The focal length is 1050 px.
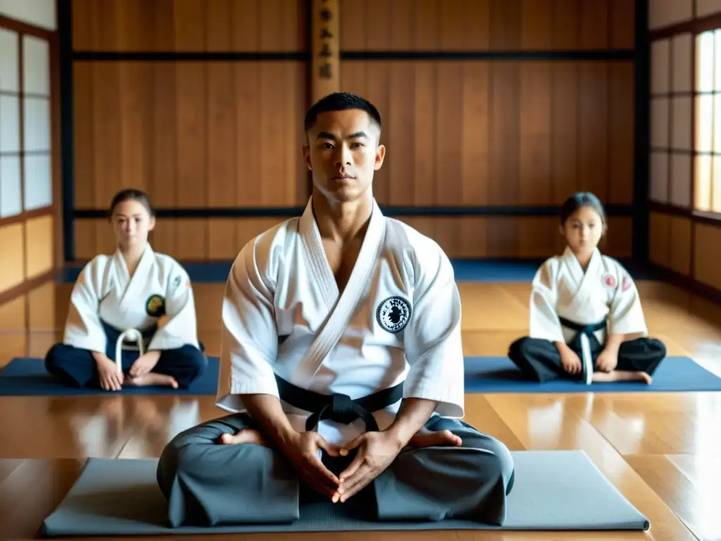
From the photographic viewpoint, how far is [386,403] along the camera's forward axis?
8.99 ft

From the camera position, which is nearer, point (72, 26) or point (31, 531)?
point (31, 531)

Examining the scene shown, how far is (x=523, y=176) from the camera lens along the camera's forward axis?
8430 millimetres

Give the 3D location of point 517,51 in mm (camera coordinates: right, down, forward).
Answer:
(1243, -1732, 8305)

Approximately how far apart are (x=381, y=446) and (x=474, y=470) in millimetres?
252

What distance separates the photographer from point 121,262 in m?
4.29

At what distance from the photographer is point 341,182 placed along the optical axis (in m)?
2.64

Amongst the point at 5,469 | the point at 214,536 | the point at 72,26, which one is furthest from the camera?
the point at 72,26

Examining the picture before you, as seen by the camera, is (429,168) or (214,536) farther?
(429,168)

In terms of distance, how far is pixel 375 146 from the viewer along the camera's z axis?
2717 mm

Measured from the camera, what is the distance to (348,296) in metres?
2.67

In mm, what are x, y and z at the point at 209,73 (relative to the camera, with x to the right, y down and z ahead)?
(-1181, -1539, 8227)

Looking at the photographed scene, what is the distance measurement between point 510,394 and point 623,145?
187 inches

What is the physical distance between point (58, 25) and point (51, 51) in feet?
0.80

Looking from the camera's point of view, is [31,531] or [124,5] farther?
[124,5]

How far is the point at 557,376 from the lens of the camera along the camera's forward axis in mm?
4434

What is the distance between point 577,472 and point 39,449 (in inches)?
66.1

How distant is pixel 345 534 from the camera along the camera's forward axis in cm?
256

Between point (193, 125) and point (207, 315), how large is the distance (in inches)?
108

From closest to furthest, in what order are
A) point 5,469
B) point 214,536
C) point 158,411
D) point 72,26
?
point 214,536
point 5,469
point 158,411
point 72,26

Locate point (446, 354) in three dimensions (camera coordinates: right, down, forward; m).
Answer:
(0.22, 0.21, 2.68)

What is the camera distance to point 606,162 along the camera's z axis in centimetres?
845

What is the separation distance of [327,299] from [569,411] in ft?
5.07
